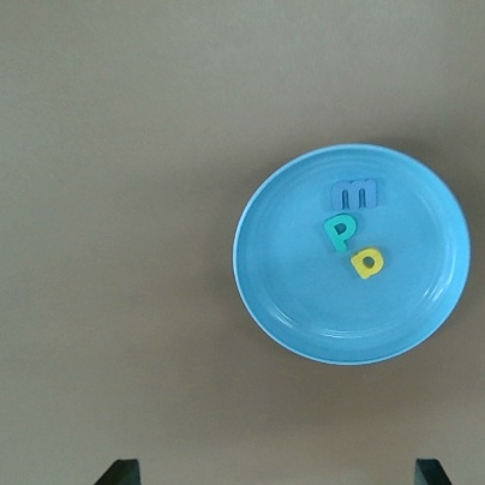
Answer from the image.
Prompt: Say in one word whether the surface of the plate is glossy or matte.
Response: Glossy

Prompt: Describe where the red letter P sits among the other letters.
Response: The letter P is teal green rather than red, and it sits between the other two letters.

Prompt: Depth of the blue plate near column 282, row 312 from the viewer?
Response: The estimated depth of the blue plate near column 282, row 312 from the camera is 16.5 inches.

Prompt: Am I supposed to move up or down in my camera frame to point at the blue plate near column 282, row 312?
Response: From the wrist cam's viewpoint, getting the tool on the blue plate near column 282, row 312 means going up.

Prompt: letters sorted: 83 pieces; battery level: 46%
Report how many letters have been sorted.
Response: 83 pieces have been sorted.

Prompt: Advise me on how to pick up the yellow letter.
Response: Grip it gently by its outer edges with the fingertips, and lift it straight up so the other letters aren't disturbed.

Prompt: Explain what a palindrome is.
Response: A palindrome is a word or phrase that reads the same forwards and backwards, such as "level".

